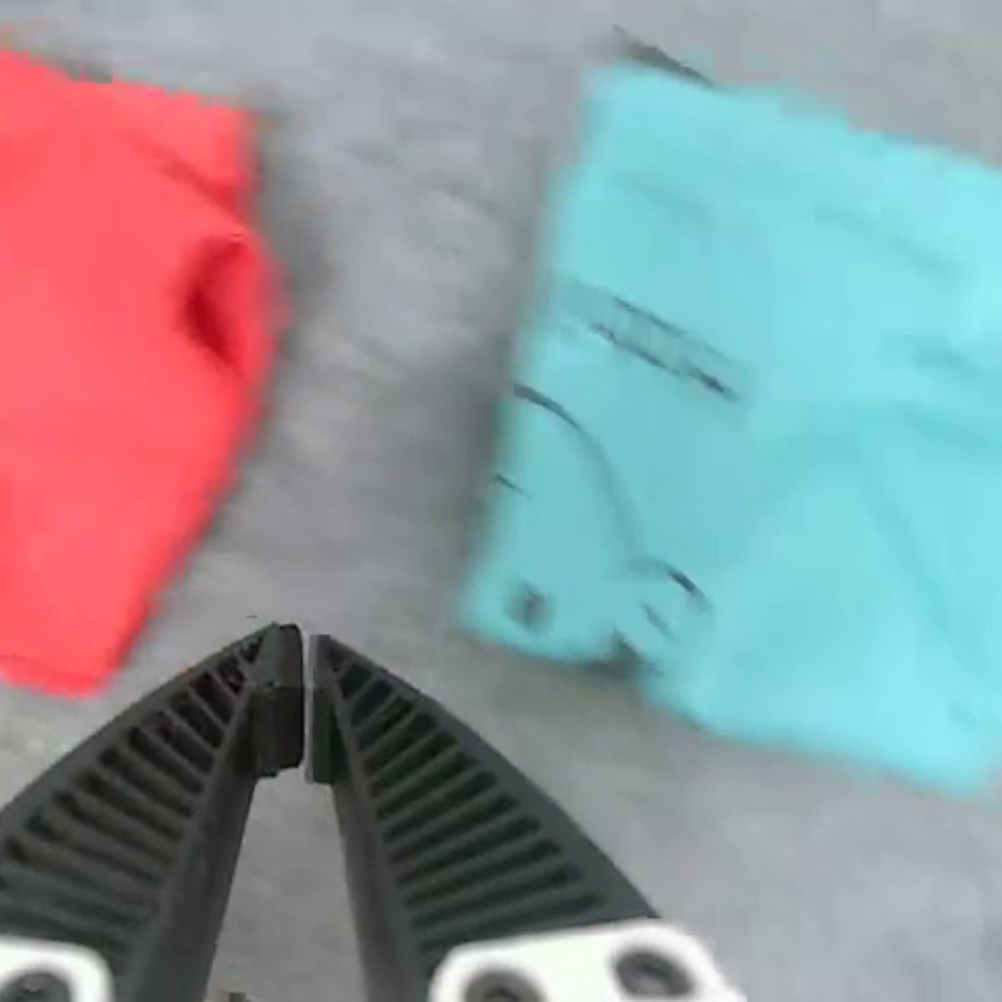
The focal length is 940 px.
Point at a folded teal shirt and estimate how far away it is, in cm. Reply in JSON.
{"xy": [762, 397], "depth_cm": 26.1}
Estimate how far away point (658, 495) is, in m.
0.249
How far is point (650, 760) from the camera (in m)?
0.280
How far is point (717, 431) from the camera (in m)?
0.258
